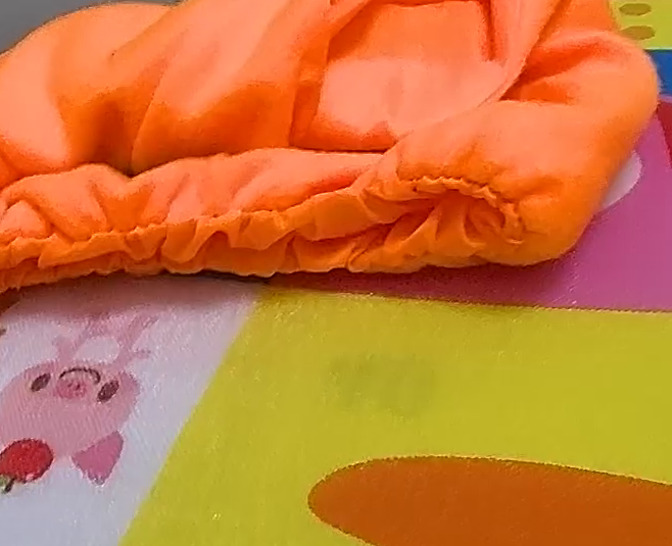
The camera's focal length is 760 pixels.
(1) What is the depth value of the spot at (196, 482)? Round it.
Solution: I'd say 17 centimetres.
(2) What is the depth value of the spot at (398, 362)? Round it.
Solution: I'd say 20 centimetres.
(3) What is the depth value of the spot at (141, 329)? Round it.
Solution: I'd say 22 centimetres.
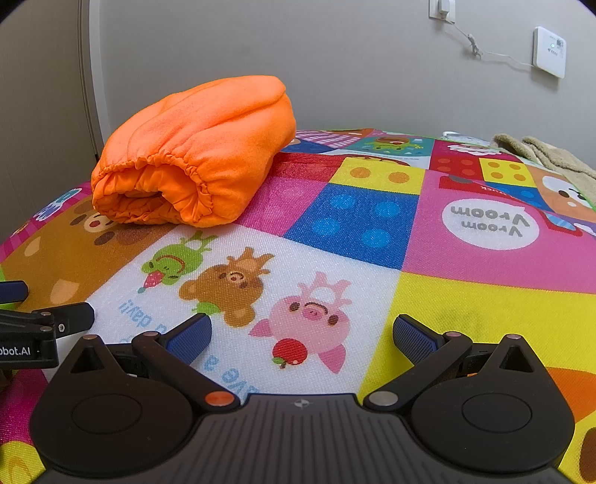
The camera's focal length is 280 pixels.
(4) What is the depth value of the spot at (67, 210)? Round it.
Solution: I'd say 25 centimetres.
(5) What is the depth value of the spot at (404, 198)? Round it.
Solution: I'd say 24 centimetres.
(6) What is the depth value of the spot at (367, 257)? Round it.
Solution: I'd say 19 centimetres.
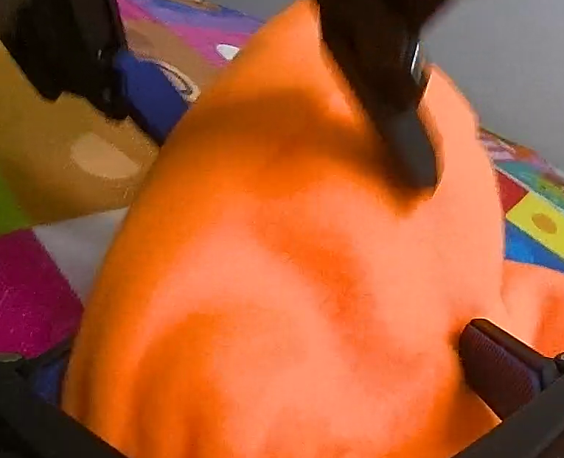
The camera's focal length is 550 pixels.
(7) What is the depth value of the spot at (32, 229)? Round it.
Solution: I'd say 20 centimetres.
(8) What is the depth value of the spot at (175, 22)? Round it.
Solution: I'd say 44 centimetres.
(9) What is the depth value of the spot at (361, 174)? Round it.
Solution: I'd say 14 centimetres.
